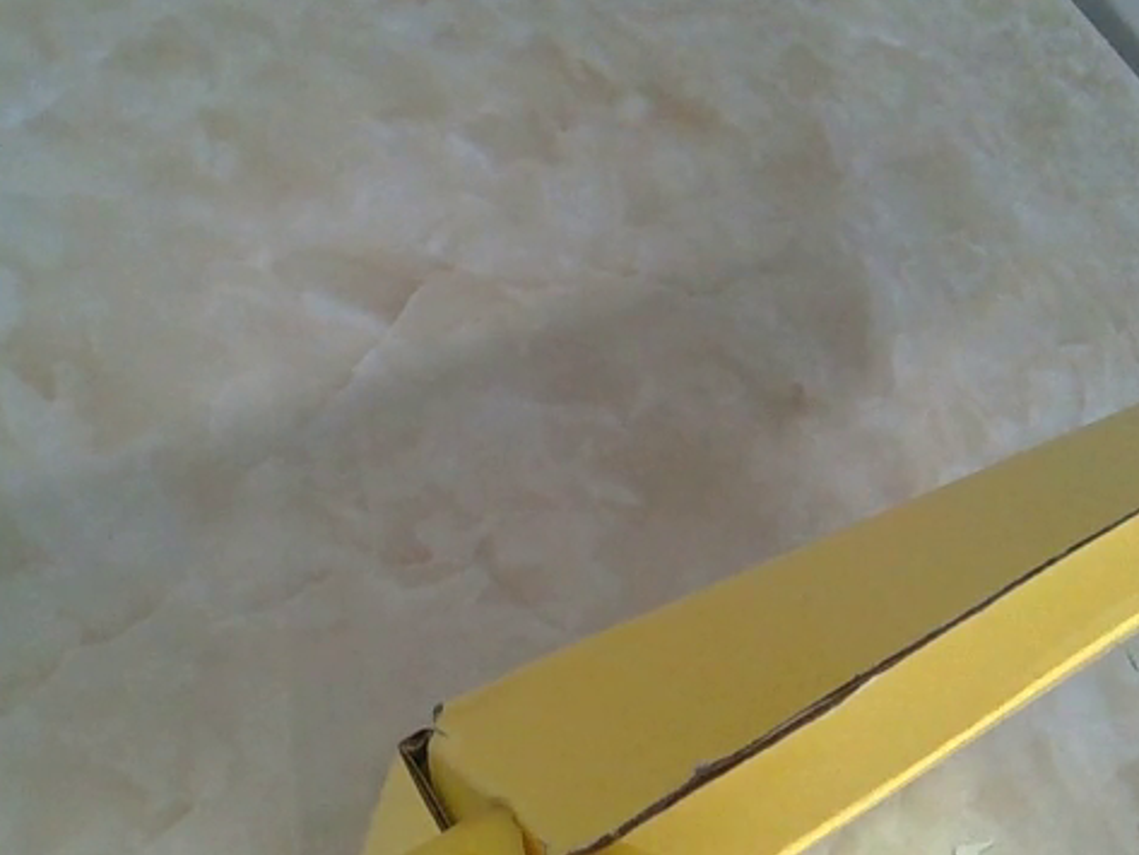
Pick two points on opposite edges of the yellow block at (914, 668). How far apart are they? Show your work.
True size ≈ 3.3 cm
Endpoints: (854, 528), (949, 749)
Size in the image = √((949 - 854)² + (749 - 528)²) = 241 px
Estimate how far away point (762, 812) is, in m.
0.101
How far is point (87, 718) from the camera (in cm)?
20.8
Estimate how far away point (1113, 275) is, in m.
0.436
